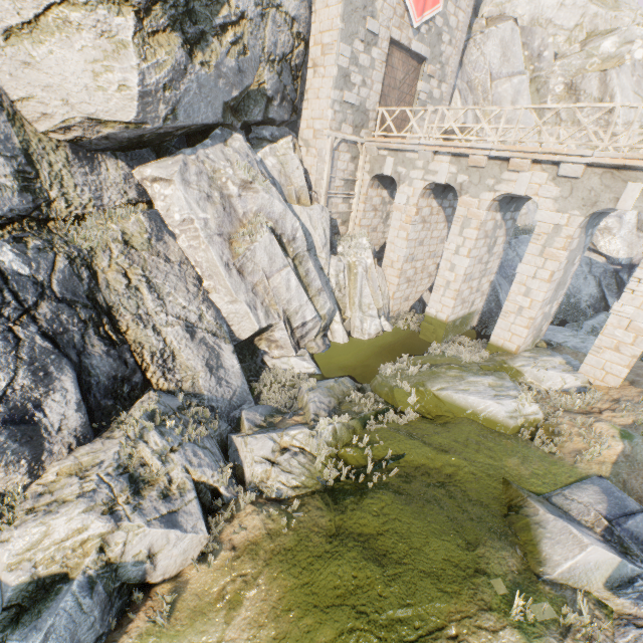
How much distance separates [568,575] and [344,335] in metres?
10.3

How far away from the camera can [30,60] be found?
25.6 ft

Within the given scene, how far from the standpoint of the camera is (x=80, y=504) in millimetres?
5293

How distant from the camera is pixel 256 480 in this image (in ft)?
24.6

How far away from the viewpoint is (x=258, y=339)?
1209 centimetres

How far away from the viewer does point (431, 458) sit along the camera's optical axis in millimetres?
8055

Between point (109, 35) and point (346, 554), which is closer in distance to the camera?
point (346, 554)

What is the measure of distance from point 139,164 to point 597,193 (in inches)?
562

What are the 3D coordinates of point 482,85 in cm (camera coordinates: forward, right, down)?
(2050, 1028, -1502)

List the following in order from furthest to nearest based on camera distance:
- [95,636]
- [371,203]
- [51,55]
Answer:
[371,203] → [51,55] → [95,636]

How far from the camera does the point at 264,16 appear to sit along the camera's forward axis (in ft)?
37.0

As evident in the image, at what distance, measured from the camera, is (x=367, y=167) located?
621 inches

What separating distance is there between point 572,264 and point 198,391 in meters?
14.5

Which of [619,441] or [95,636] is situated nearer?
[95,636]

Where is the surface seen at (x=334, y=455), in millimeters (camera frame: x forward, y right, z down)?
(8156, 319, 3403)

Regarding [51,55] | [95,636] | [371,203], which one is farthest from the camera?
[371,203]

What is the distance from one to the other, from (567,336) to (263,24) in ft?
58.6

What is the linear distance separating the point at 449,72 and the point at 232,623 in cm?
2376

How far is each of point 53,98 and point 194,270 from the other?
5.30 m

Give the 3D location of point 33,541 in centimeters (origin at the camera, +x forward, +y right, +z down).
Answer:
(505, -453, 345)

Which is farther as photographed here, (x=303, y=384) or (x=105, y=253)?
(x=303, y=384)

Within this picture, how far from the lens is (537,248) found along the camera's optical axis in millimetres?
11320

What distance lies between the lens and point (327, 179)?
14.6 metres
